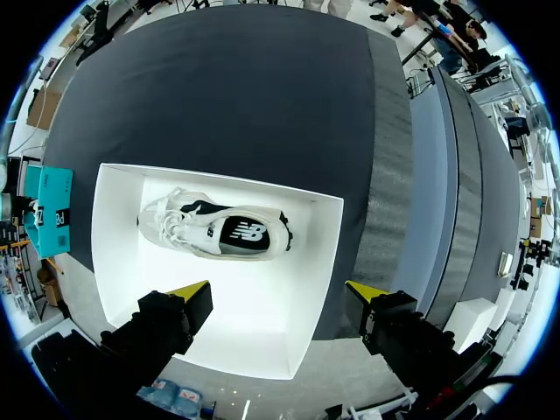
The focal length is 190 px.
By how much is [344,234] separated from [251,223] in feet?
0.609

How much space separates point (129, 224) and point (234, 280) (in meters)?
0.256

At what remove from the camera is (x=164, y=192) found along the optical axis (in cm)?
33.2

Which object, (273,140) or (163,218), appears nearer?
(163,218)

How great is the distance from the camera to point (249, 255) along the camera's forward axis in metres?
0.251

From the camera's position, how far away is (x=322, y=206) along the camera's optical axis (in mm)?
286

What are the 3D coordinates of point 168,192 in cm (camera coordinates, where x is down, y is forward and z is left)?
(-4.6, 33.3, 22.8)

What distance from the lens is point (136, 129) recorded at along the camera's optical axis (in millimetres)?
320

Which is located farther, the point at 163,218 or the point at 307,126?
the point at 307,126

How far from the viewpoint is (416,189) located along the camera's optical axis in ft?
1.374

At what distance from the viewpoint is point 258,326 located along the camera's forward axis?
1.159 ft

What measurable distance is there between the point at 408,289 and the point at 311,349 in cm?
35.4

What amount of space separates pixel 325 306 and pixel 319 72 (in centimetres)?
54.1

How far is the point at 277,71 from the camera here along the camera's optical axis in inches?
13.03

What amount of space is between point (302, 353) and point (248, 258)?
17.2cm

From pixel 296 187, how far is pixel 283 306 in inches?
9.65

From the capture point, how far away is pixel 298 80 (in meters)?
0.335

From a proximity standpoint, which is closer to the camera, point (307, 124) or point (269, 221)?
point (269, 221)

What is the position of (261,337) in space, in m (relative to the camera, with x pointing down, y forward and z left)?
(0.269, 0.339, 0.038)

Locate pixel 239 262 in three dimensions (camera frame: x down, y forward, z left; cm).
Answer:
(9.3, 34.5, 7.6)

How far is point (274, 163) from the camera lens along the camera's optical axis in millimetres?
342
